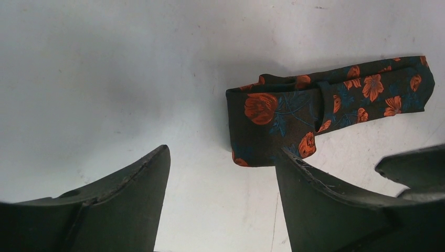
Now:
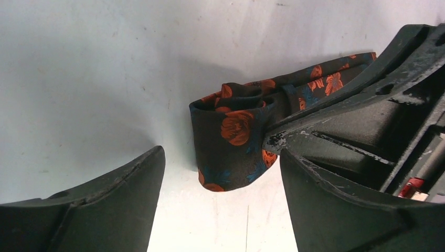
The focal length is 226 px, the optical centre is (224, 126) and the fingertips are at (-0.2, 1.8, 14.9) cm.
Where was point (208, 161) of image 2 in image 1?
[235, 137]
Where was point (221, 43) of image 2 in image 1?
[262, 40]
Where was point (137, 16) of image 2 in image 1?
[193, 16]
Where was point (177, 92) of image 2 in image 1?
[221, 80]
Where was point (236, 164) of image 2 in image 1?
[260, 142]
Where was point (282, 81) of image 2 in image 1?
[318, 78]
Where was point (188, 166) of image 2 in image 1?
[225, 146]
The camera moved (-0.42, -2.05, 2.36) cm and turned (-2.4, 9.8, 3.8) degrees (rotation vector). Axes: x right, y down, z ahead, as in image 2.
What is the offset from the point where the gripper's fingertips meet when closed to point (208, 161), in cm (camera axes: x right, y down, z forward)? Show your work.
Same point in image 1: (235, 137)
Lens distortion: small
With the camera's turn undone = (235, 137) rotated by (2.4, -9.8, -3.8) degrees = (197, 128)
Disparity in y = 128 - 161 = -33 px
Pixels from centre = 128 - 126 = 2 px
Depth = (focal length · move down - pixels from centre · move ahead) / disparity = (226 · (-2.05) - 2 · 2.36) / (-33) = (-463.3 - 4.72) / (-33) = -468.02 / (-33) = 14.2 cm
Right of the camera = (x - centre x) · depth / focal length = (208 - 224) · 14.2 / 226 = -1.0 cm
Down from the camera = (y - centre y) · depth / focal length = (161 - 126) · 14.2 / 226 = 2.2 cm
From the fingertips = (right, down, depth) - fingertips = (-1.0, 2.2, 14.2) - (-0.2, 1.8, 14.9) = (-0.8, 0.4, -0.7) cm
Would the fingertips close on that exact spot? yes
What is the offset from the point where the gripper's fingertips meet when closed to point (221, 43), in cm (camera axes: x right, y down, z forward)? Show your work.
Same point in image 1: (262, 40)
Lens distortion: small
With the camera's turn undone = (262, 40) rotated by (2.4, -9.8, -3.8) degrees = (217, 29)
Disparity in y = 29 - 43 = -14 px
Pixels from centre = 29 - 126 = -97 px
Depth = (focal length · move down - pixels from centre · move ahead) / disparity = (226 · (-2.05) - (-97) · 2.36) / (-14) = (-463.3 - (-228.92)) / (-14) = -234.38 / (-14) = 16.7 cm
Right of the camera = (x - centre x) · depth / focal length = (221 - 224) · 16.7 / 226 = -0.2 cm
Down from the camera = (y - centre y) · depth / focal length = (43 - 126) · 16.7 / 226 = -6.1 cm
From the fingertips = (right, down, depth) - fingertips = (-0.2, -6.1, 16.7) - (-0.2, 1.8, 14.9) = (0.0, -7.9, 1.8) cm
Would the fingertips close on that exact spot? no
